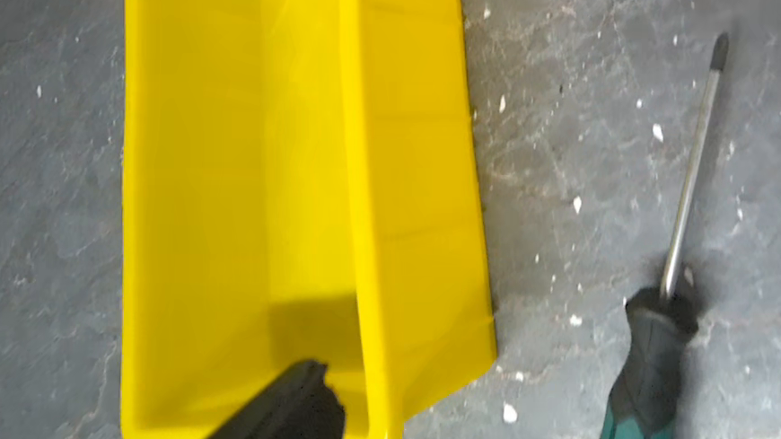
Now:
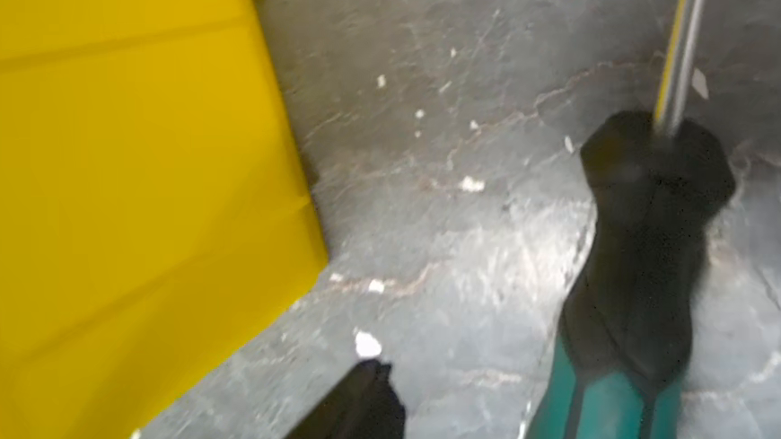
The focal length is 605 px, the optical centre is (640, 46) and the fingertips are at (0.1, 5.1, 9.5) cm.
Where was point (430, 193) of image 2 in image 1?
[553, 323]
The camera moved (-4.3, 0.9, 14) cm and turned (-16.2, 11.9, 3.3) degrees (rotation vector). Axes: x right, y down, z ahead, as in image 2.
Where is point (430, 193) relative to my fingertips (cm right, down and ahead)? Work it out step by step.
Match in image 1: (553, 323)
Lens distortion: small, but non-square pixels can throw off triangulation
Depth ≈ 14.7 cm
Right of the camera ≈ -5.1 cm
Down from the camera ≈ 3.3 cm
Offset = (right, down, depth) − fingertips = (-5.1, 3.3, 14.7) − (0.1, 5.1, 9.5) = (-5.2, -1.8, 5.2) cm
Would closing now pinch that exact spot? no
